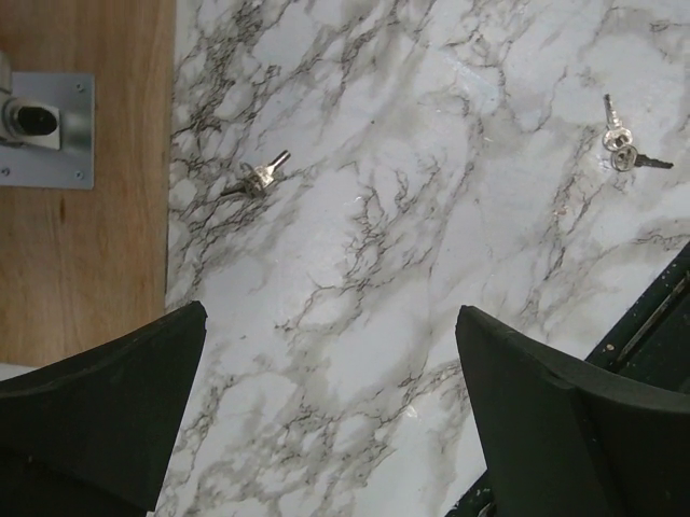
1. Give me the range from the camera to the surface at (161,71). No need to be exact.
approx. 14 inches
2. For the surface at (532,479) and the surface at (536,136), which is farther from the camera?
the surface at (536,136)
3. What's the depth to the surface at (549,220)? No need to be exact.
approx. 13 inches
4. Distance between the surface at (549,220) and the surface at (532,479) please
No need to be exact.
approx. 11 inches
